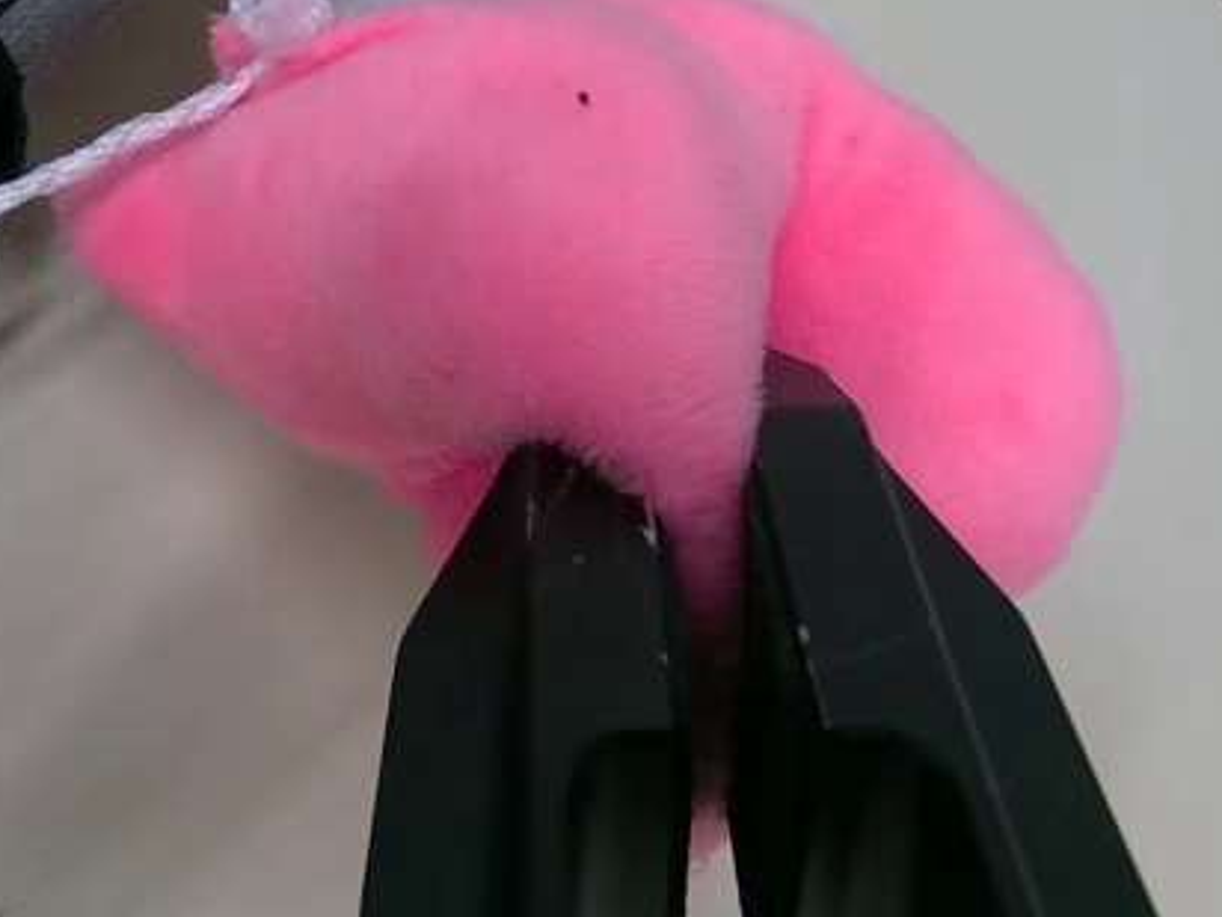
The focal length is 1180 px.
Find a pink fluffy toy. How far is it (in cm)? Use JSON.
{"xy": [484, 221], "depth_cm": 7.6}
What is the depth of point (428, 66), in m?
0.09
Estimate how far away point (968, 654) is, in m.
0.06
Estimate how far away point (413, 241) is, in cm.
7.9
